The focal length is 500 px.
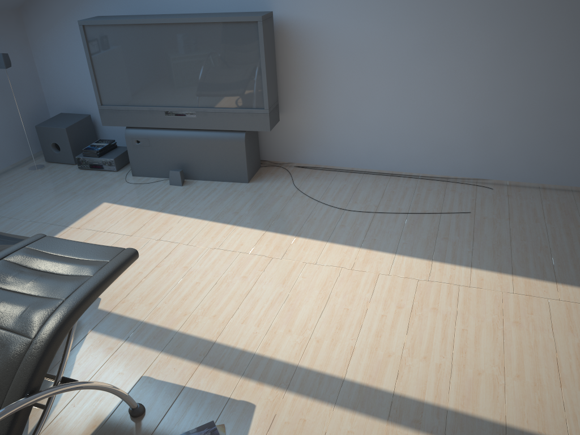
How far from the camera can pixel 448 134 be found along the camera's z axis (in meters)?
4.32

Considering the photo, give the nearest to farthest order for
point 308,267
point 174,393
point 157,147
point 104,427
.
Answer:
point 104,427 → point 174,393 → point 308,267 → point 157,147

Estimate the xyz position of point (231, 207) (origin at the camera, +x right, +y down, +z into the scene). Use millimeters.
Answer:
(-492, -89, 4256)

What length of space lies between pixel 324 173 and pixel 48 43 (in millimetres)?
3219

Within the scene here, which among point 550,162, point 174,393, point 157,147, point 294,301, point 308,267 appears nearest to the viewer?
point 174,393

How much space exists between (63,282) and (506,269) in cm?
262

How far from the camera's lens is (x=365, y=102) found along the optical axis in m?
4.43

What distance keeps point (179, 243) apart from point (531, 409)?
2.52 metres

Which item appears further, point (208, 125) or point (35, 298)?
point (208, 125)

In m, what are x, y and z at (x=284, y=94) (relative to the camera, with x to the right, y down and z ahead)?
(-0.06, -1.14, 4.65)

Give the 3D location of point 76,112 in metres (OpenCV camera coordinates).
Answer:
(-2.37, -1.17, 5.57)

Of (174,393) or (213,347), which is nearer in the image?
(174,393)

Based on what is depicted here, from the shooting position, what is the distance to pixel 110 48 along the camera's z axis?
14.6ft

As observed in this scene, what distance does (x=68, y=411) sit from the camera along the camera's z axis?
7.93 feet

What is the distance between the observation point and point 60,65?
5.35 meters

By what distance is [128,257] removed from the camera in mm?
2312

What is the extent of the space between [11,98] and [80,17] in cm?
112

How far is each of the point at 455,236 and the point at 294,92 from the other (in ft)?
6.49

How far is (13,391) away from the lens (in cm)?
178

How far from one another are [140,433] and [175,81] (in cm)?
308

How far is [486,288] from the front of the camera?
3098 mm

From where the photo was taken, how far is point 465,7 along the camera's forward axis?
3827mm

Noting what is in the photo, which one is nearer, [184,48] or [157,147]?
[184,48]
